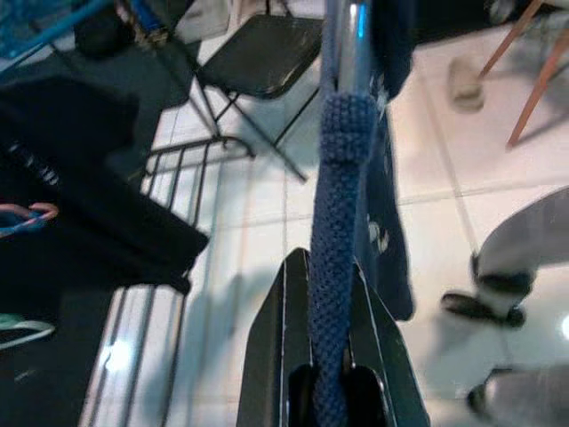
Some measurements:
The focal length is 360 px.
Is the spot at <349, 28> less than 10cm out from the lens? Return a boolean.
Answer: true
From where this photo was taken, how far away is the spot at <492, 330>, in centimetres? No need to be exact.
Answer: 81cm
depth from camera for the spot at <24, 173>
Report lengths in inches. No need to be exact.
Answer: 20in
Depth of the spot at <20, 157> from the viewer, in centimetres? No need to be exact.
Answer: 50cm
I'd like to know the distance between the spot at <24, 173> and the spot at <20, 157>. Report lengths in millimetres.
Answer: 23mm
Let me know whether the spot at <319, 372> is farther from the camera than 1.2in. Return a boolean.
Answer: true
